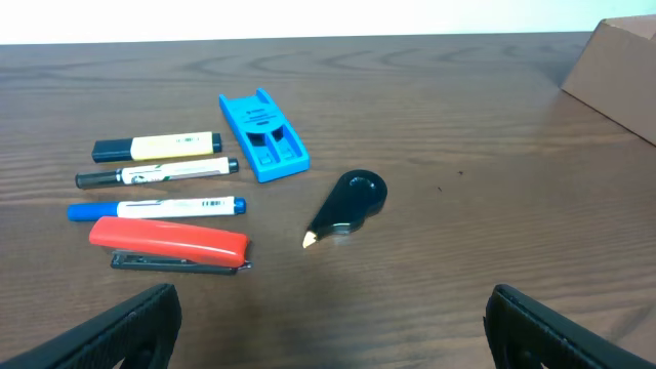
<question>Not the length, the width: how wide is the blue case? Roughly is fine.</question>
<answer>2 in.</answer>
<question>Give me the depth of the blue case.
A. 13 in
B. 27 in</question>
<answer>A</answer>
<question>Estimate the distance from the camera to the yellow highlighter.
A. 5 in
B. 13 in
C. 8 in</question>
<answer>B</answer>
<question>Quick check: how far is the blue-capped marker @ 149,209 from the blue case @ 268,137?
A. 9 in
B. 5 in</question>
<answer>B</answer>
